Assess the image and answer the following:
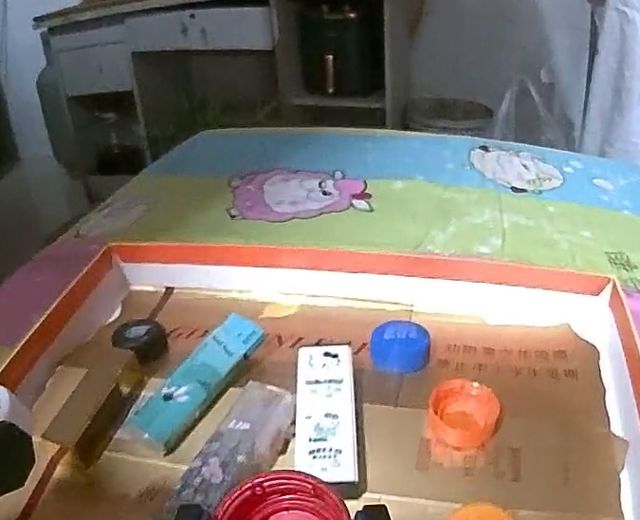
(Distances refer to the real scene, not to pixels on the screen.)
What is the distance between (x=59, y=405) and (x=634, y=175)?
528 millimetres

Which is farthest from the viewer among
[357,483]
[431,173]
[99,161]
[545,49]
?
[99,161]

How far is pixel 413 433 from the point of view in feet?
0.790

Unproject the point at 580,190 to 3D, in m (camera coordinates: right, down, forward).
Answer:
(0.227, -0.068, 0.477)

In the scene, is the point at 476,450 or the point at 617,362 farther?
the point at 617,362

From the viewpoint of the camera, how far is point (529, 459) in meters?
0.225

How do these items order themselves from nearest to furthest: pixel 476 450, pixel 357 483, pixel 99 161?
pixel 357 483
pixel 476 450
pixel 99 161

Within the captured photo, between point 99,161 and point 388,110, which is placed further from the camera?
point 99,161

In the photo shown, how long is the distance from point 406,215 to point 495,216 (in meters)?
0.067

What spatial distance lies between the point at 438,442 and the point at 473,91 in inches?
76.93

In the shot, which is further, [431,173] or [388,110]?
[388,110]

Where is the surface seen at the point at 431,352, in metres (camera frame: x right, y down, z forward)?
(0.057, 0.046, 0.291)

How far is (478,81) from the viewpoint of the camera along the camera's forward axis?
1972 mm

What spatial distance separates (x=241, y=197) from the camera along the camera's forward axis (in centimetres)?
48.0

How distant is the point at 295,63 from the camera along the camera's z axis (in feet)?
5.651

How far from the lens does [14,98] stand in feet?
8.490

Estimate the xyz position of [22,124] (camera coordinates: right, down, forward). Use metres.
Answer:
(-1.480, -0.745, 2.658)

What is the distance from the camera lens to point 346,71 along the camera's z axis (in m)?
1.704

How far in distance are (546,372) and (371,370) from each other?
0.289 ft

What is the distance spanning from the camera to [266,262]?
1.096ft

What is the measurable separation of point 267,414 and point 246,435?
0.014 meters

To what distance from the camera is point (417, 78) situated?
2.023 m

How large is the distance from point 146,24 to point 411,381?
171.4 cm
